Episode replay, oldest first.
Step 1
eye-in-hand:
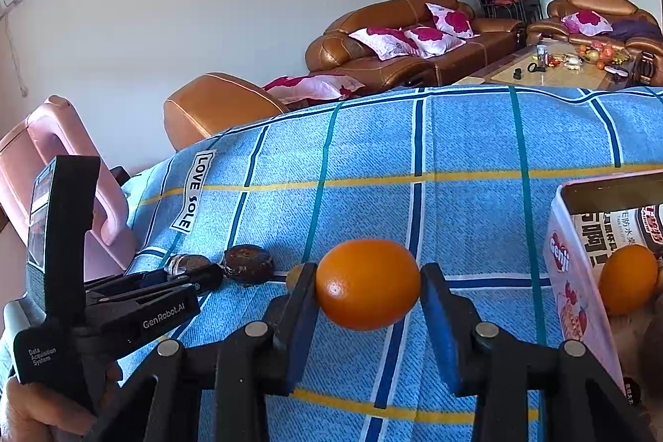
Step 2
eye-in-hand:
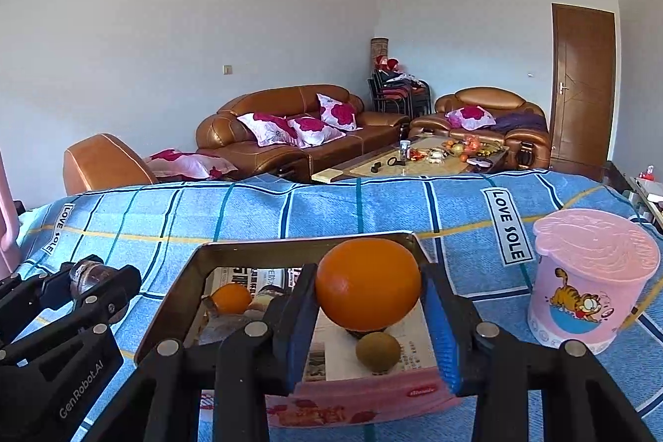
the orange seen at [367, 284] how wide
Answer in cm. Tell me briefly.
From the image, the width of the orange seen at [367, 284] is estimated at 3.9cm.
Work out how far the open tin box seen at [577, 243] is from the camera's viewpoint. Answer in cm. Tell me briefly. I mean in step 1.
The distance between the lens and the open tin box seen at [577, 243] is 11.1cm.
